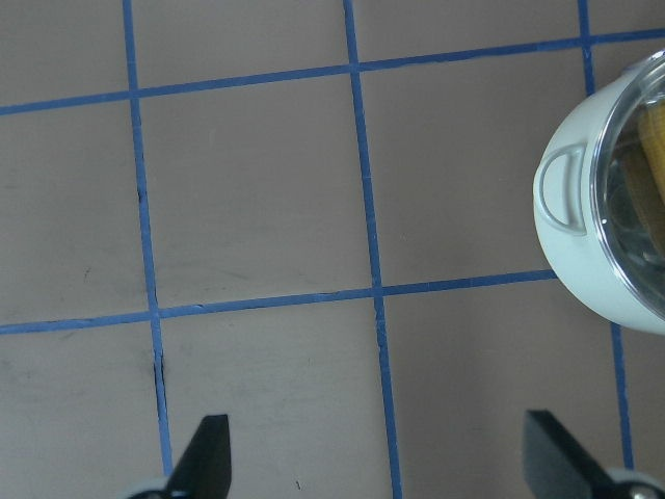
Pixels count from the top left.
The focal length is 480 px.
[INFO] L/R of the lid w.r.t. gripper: right
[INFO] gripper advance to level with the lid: 29 cm
